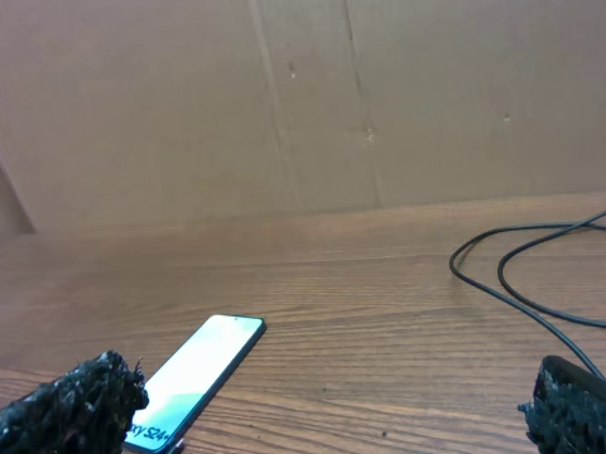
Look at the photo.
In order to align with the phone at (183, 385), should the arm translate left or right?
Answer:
Left.
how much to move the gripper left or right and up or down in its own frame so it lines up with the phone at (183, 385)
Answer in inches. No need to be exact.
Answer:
Left: 6in and down: 8in.
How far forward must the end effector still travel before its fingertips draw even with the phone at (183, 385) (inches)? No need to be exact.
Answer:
8in.
